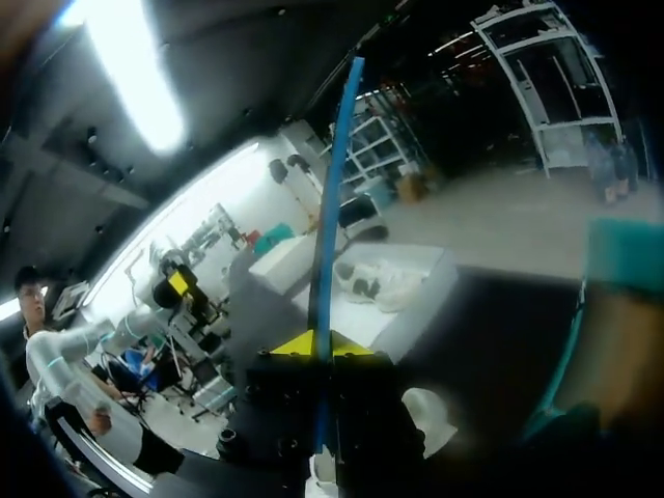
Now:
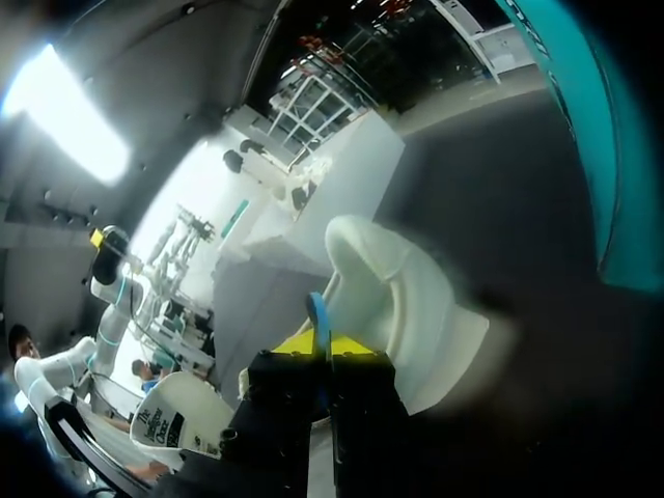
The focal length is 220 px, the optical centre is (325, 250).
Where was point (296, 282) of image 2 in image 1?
hidden
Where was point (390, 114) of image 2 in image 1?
[438, 176]
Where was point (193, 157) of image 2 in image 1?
[241, 153]
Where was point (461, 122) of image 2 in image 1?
[504, 282]
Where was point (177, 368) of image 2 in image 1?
[167, 351]
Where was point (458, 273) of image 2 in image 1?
[456, 404]
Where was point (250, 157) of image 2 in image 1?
[295, 172]
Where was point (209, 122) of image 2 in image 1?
[265, 125]
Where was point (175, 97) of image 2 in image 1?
[242, 90]
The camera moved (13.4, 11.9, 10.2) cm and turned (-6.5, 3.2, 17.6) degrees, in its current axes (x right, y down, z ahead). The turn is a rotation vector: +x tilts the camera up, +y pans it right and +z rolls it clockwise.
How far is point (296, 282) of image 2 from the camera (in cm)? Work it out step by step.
Same point in image 1: hidden, so can't triangulate
Depth by eye ≈ 40.6 cm
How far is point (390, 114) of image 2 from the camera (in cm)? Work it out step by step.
Same point in image 1: (438, 176)
Lens distortion: too large to triangulate
Depth by eye ≈ 269.7 cm
